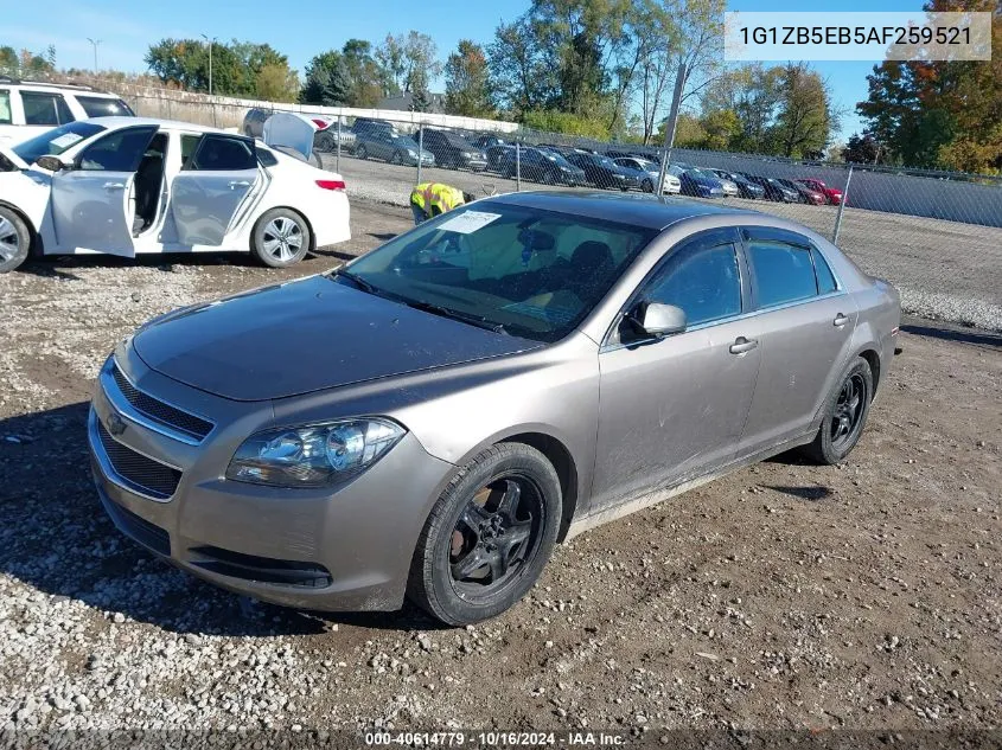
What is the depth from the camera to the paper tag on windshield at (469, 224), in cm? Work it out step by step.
Opposite edges: (437, 227), (501, 215)
Physical span across the line of sight ≈ 35.1 cm
Span in pixels = √((501 - 437)² + (227 - 215)²) = 65 px
Focal length ≈ 840 px
Distance from the camera = focal length × physical span / span in pixels = 840 × 35.1 / 65 = 453.6 cm
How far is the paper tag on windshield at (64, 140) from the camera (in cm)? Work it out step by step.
Opposite edges: (50, 142), (82, 138)
Physical span across the line of sight ≈ 34.9 cm
Span in pixels = √((82 - 50)² + (142 - 138)²) = 32 px
Distance from the camera = focal length × physical span / span in pixels = 840 × 34.9 / 32 = 916.1 cm
